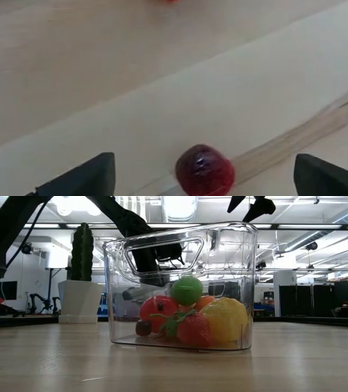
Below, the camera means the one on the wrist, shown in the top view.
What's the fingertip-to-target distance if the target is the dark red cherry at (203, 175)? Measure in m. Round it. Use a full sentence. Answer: The dark red cherry at (203, 175) lies roughly 0.01 m from the fingertips.
